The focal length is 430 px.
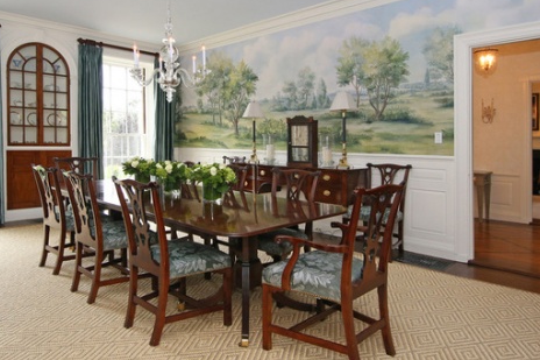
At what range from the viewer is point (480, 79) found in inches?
256

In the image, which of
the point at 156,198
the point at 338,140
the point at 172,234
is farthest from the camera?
the point at 338,140

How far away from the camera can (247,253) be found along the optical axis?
8.25ft

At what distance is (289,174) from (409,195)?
5.32 ft

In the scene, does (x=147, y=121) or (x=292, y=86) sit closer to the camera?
(x=292, y=86)

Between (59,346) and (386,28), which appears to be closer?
(59,346)

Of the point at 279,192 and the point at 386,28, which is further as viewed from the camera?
the point at 279,192

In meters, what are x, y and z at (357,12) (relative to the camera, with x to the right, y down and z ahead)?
(1.06, -2.01, 5.03)

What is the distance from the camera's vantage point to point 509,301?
315cm

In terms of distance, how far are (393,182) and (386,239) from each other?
257 centimetres

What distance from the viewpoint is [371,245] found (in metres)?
2.23

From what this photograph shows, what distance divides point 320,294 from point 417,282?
170 cm

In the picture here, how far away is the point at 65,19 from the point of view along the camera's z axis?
20.4ft

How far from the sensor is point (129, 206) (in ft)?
9.63

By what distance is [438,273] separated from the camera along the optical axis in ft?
12.7

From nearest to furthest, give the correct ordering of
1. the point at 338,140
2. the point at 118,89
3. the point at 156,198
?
the point at 156,198
the point at 338,140
the point at 118,89

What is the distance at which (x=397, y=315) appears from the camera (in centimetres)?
295

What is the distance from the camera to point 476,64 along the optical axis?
6178mm

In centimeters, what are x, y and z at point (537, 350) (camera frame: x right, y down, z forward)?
(154, 98, 241)

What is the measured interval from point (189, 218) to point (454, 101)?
3.03 metres

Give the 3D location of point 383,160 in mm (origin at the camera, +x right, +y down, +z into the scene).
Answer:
(1323, -231, 4914)

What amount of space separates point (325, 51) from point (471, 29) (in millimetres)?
1838

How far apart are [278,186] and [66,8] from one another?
11.9 ft
